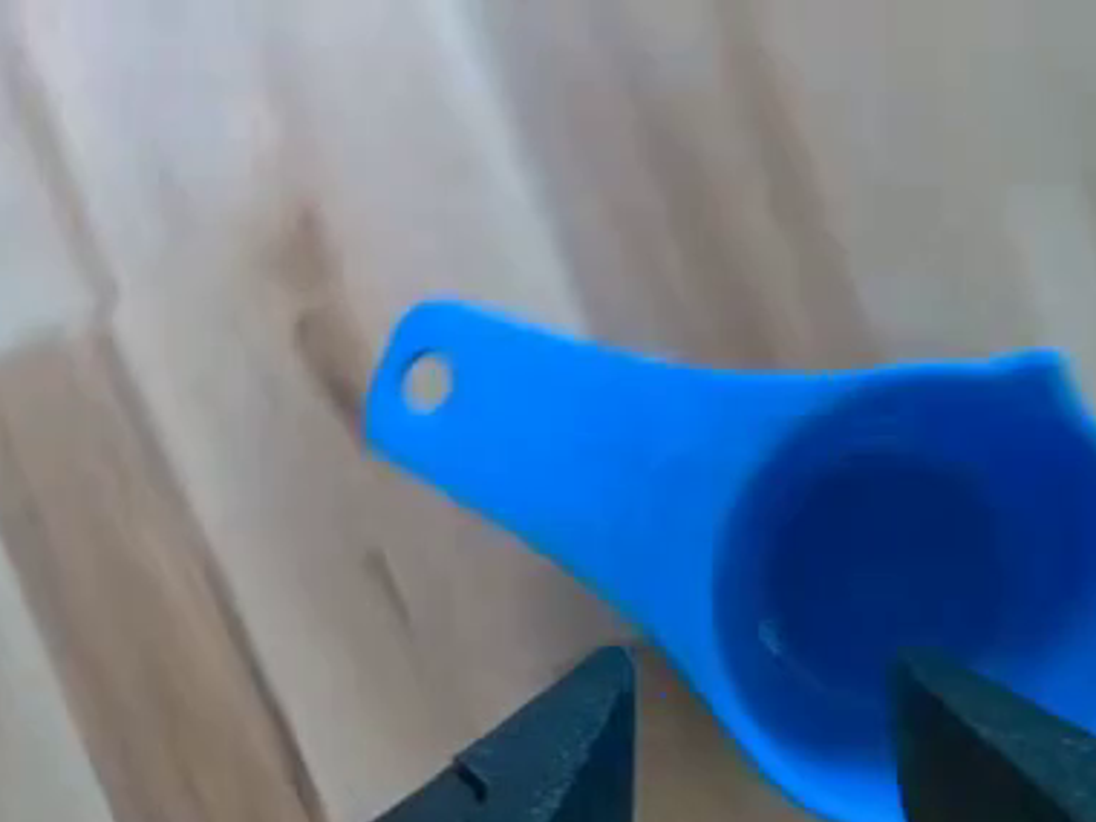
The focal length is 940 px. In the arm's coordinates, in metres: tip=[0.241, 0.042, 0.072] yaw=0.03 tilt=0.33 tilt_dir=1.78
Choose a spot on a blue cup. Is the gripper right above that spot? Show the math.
Blue cup: at (898, 592)
Where the gripper would land: (762, 600)
Offset right in the image: about 0.028 m
Offset up in the image: about 0.001 m
Image right, in the arm's axes = (cos(yaw), sin(yaw)) = (cos(0.03), sin(0.03)) = (1.000, 0.030)
Image up, in the arm's axes = (-sin(yaw), cos(yaw)) = (-0.030, 1.000)
Move = offset right * image right + offset up * image up = 0.028 * (1.000, 0.030) + 0.001 * (-0.030, 1.000) = (0.028, 0.002) m
Target = tip + move = (0.241, 0.042) + (0.028, 0.002) = (0.269, 0.044) m
Length of the move = sqrt(0.028^2 + 0.002^2) = 0.028 m
Lined up (within 0.02 m)? 0.028 >= 0.02, so no
